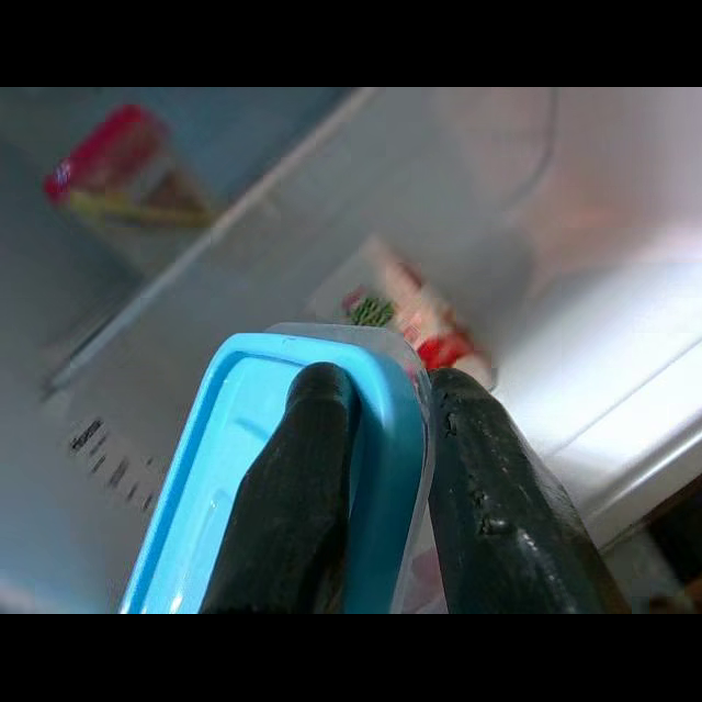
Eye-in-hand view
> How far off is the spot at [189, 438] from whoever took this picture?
6.8 in
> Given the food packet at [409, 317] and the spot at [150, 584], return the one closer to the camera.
The spot at [150, 584]
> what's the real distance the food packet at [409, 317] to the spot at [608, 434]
4.8 in
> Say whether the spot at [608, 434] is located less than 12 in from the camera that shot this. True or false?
True
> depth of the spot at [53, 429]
9.3 in
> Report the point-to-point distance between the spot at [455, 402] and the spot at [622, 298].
9.1 in
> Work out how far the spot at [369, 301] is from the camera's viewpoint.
10.7 in
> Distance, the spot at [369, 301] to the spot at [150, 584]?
7.1 in
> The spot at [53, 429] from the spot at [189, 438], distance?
4.5 in
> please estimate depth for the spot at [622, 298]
10.1 in
